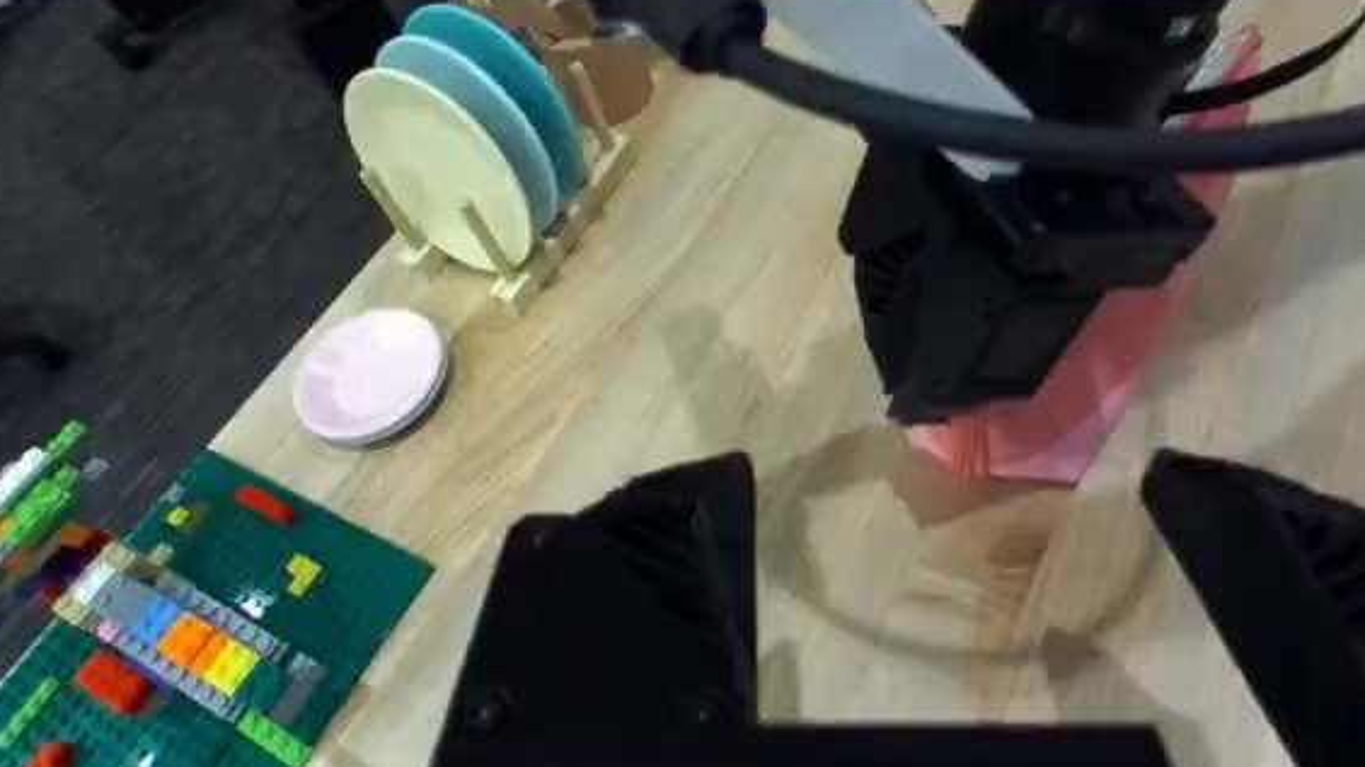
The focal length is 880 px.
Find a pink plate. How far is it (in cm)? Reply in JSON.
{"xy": [373, 368], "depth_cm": 46.0}
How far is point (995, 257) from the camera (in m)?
0.241
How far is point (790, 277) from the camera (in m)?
0.458
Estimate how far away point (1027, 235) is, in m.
0.220
